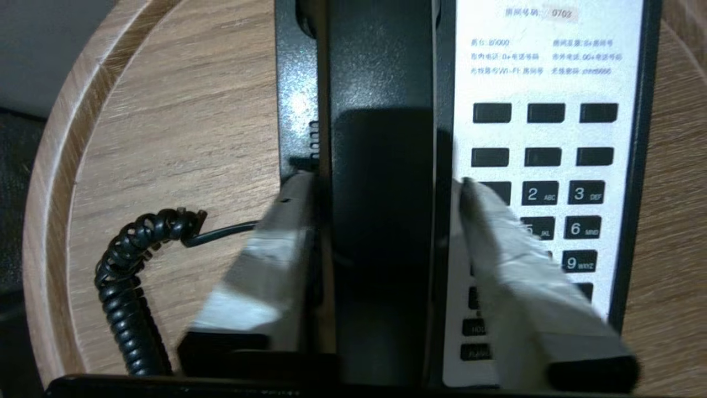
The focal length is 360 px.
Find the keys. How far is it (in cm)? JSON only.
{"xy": [541, 193], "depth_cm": 15.0}
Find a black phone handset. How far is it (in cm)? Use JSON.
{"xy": [381, 83], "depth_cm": 11.4}
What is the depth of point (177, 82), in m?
0.19
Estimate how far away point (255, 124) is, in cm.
19.4
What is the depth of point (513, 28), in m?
0.14
